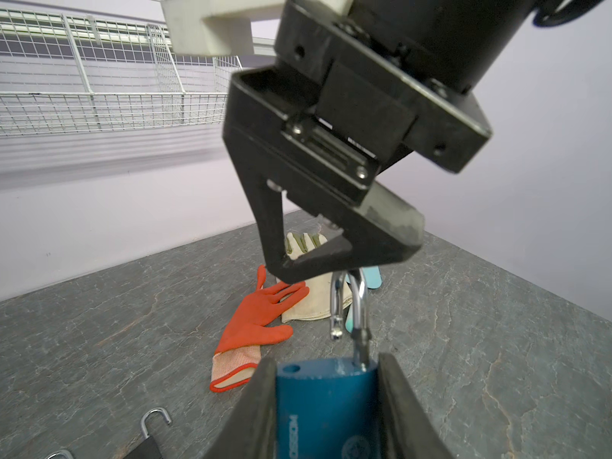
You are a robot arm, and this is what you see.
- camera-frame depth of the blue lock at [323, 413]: 86 mm.
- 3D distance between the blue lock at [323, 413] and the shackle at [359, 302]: 36 mm.
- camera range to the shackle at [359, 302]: 98 mm.
